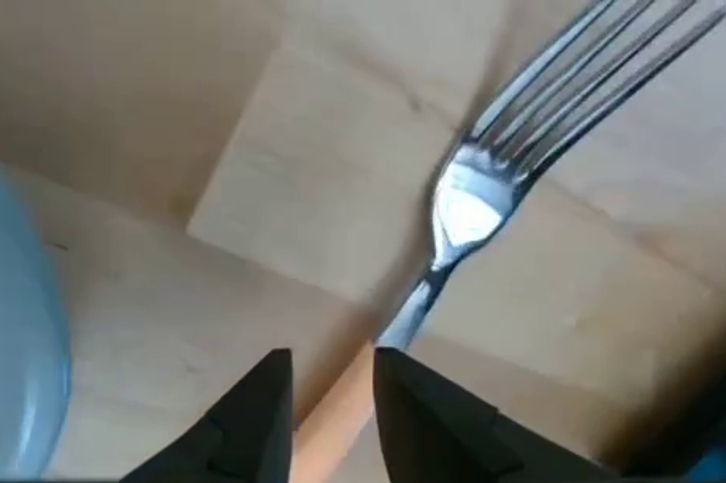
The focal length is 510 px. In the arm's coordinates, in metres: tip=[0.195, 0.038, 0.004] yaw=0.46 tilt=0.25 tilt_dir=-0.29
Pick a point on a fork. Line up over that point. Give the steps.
Fork: at (534, 117)
Going straight down, the gripper lands at: (316, 300)
Error right in the picture ≈ 0.052 m
Error up in the picture ≈ 0.044 m
Picture right, in the arm's axes = (cos(yaw), sin(yaw)) = (cos(0.46), sin(0.46)) = (0.896, 0.444)
Picture up, in the arm's axes = (-sin(yaw), cos(yaw)) = (-0.444, 0.896)
Move = error right × picture right + error up × picture up = 0.052 × (0.896, 0.444) + 0.044 × (-0.444, 0.896) = (0.027, 0.063) m
Target = tip + move = (0.195, 0.038) + (0.027, 0.063) = (0.222, 0.101) m
Distance to move = √(0.027² + 0.063²) = 0.069 m
Lined up already (within 0.02 m)? 0.069 ≥ 0.02, so no
